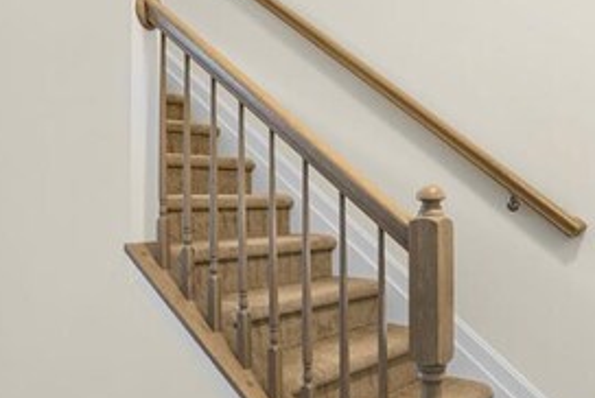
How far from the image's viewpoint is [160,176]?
2.18 m

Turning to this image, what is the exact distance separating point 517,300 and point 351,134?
95 cm

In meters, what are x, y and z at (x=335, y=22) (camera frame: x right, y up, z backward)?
(0.17, 0.75, -2.93)

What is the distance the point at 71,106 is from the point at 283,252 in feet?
2.87

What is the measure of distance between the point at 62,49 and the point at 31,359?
1.09m

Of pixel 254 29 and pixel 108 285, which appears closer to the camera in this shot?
pixel 108 285

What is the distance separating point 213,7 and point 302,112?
797 mm

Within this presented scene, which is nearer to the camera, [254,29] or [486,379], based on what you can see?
[486,379]

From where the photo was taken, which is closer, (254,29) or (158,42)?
(158,42)

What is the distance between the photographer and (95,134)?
2268 millimetres

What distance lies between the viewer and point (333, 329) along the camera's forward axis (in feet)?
7.86

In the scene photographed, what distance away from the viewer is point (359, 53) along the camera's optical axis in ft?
9.36

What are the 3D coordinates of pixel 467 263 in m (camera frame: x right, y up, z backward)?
(0.64, -0.24, -2.56)

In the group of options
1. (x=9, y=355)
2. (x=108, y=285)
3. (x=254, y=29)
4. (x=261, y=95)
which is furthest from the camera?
(x=254, y=29)

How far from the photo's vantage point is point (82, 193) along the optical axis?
2.32 m

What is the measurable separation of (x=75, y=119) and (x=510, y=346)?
66.5 inches

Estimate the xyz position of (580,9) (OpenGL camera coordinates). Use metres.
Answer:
(0.96, 0.64, -2.29)

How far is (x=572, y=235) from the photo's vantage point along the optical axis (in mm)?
2268

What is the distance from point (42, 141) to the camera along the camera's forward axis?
248cm

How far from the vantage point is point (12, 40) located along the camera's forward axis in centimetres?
263

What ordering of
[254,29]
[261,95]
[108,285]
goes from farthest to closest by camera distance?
[254,29] > [108,285] > [261,95]

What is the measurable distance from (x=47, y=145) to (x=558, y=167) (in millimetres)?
1763

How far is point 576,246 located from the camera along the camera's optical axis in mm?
2307
